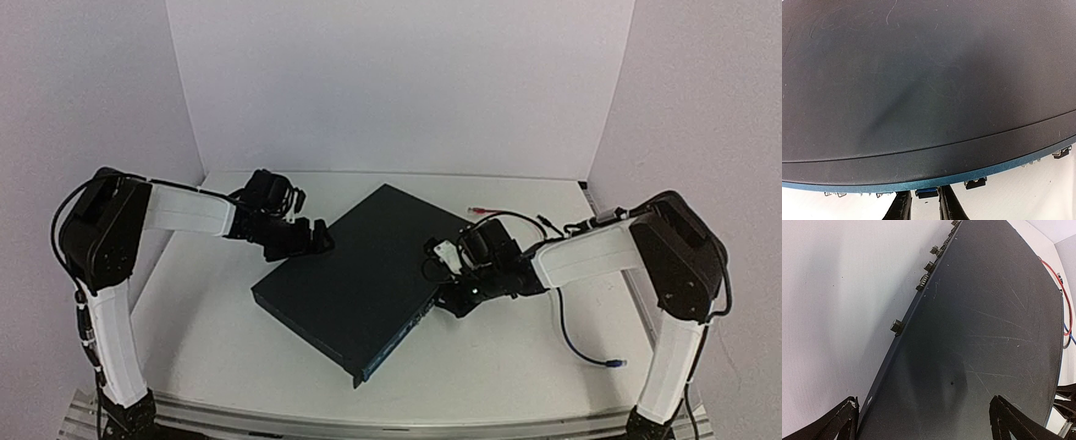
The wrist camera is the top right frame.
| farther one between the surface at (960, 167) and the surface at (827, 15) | the surface at (827, 15) |
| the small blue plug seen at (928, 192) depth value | 80 mm |
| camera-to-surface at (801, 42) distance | 115 mm |
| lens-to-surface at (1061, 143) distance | 72 mm |
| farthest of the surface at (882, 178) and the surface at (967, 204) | the surface at (967, 204) |
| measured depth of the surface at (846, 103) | 95 mm |
